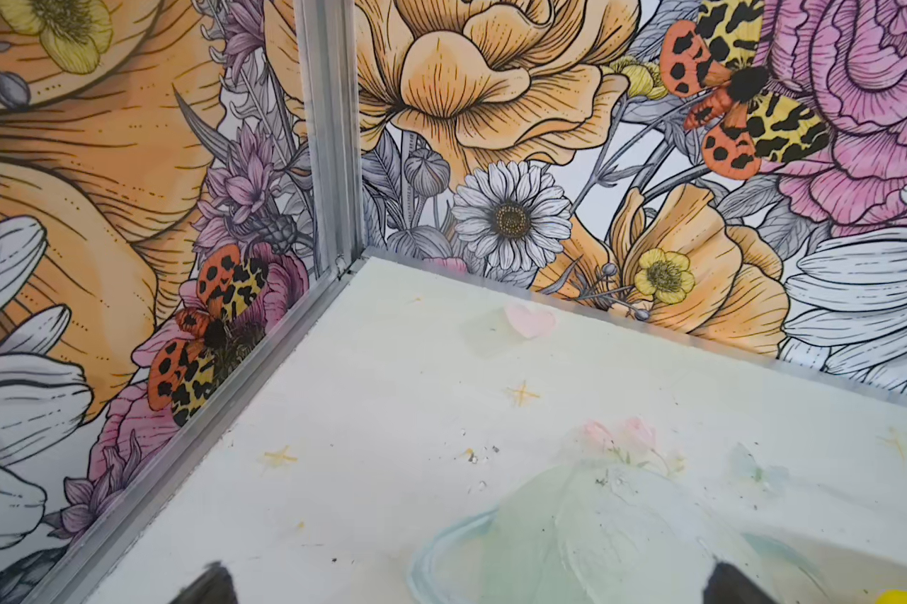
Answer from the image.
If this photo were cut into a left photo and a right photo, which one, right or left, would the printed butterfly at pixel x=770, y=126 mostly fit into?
right
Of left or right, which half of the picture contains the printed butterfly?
right
